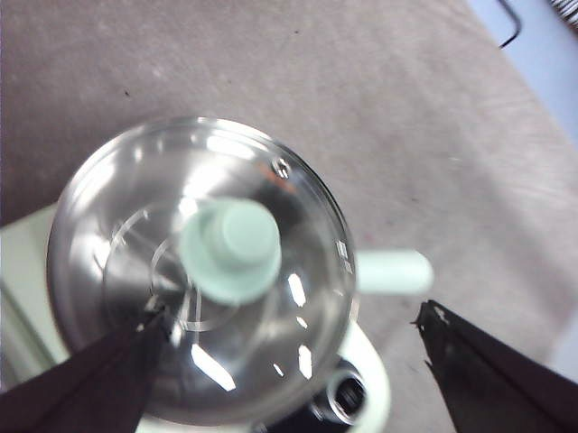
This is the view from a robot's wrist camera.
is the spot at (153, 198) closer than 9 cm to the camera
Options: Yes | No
No
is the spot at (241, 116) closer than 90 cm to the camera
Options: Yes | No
Yes
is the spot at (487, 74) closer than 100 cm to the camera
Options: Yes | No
Yes
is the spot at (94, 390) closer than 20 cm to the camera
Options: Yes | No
Yes
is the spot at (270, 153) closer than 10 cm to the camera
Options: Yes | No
No
